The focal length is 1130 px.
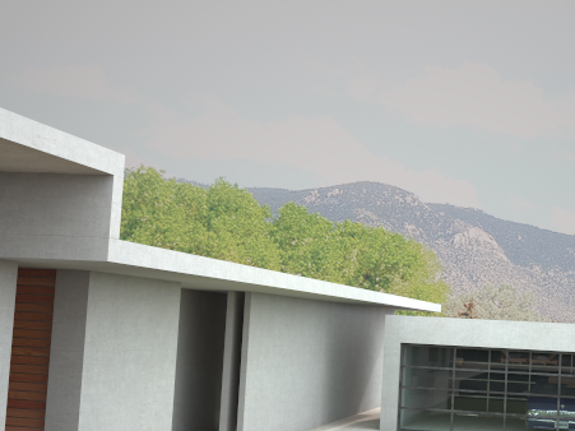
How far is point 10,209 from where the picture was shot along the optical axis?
12458 millimetres

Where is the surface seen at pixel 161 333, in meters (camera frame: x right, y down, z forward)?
(-1.92, 1.82, 17.55)

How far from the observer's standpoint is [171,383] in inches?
709

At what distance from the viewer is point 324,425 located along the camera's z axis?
90.7 ft

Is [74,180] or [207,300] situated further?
[207,300]

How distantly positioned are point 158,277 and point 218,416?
902 cm

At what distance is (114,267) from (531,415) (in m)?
15.3

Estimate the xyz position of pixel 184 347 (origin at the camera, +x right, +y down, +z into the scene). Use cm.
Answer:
(-203, 263, 2263)

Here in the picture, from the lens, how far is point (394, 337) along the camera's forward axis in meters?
27.0

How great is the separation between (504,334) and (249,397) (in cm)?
734

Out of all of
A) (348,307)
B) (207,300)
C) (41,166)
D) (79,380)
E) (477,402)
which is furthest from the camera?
(348,307)

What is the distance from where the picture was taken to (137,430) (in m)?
16.8

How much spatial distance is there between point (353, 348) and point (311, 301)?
16.4 feet

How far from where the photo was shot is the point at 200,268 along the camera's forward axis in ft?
48.6

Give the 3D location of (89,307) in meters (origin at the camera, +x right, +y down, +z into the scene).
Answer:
(-2.59, 1.22, 15.15)

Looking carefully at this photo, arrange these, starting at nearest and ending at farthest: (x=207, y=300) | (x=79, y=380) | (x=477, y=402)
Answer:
(x=79, y=380), (x=207, y=300), (x=477, y=402)

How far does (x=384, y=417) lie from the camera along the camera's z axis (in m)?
26.9

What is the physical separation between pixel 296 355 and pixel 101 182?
1356 centimetres

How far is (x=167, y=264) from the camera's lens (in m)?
13.7

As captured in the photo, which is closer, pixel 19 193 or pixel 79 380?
pixel 19 193

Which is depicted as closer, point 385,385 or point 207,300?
point 207,300

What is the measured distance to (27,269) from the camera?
1566 centimetres

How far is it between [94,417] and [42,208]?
413cm
